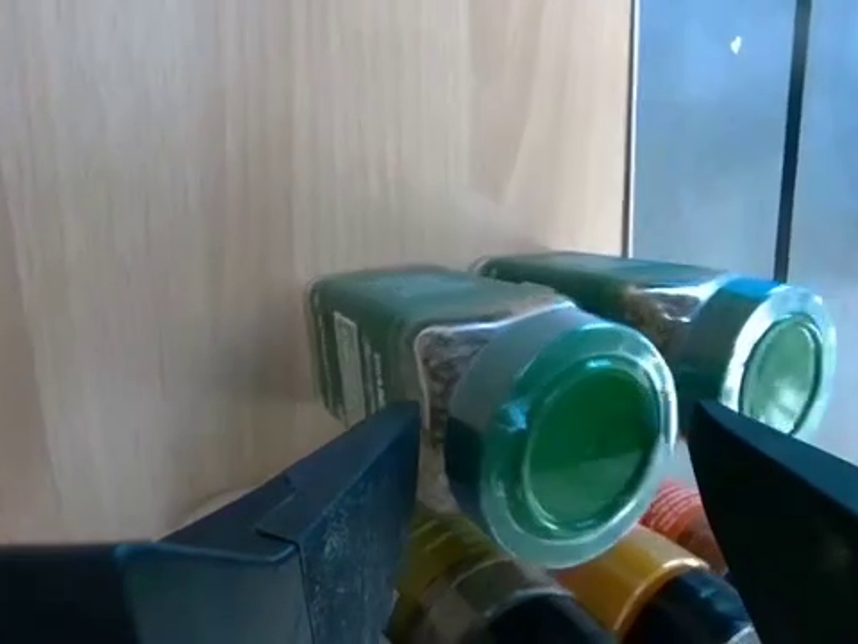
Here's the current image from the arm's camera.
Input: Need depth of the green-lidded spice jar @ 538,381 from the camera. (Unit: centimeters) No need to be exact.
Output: I'd say 10cm.
